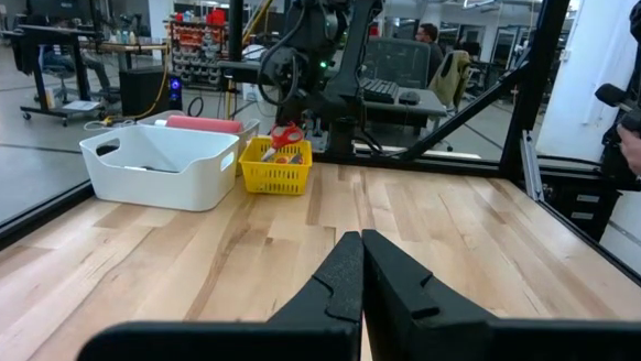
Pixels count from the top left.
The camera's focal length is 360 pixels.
Of the spot at (x=615, y=12) and the spot at (x=609, y=201), the more remote from the camera is the spot at (x=615, y=12).
The straight-line distance between the spot at (x=609, y=201) and the spot at (x=243, y=68) is 1065 mm.
As for the spot at (x=199, y=216) and the spot at (x=118, y=143), the farther away is the spot at (x=118, y=143).
Between the spot at (x=313, y=137) and the spot at (x=272, y=133), the one lying at greater depth is the spot at (x=313, y=137).
